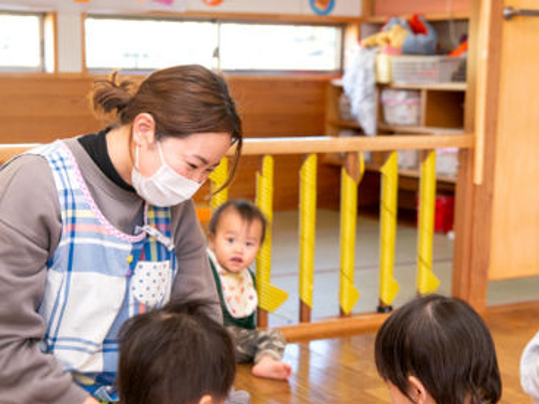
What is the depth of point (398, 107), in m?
5.637
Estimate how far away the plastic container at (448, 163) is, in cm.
541.8
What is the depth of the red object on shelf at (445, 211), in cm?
546.9
